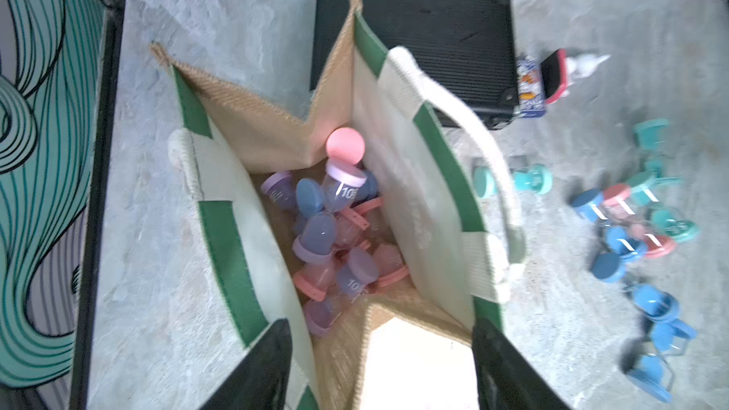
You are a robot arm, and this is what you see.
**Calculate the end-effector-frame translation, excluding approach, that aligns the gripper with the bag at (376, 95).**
0.4 cm left and 3.9 cm up.

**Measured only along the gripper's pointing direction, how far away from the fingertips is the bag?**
Around 17.4 cm.

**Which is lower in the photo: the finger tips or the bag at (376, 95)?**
The finger tips.

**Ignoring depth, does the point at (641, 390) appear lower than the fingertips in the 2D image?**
Yes.

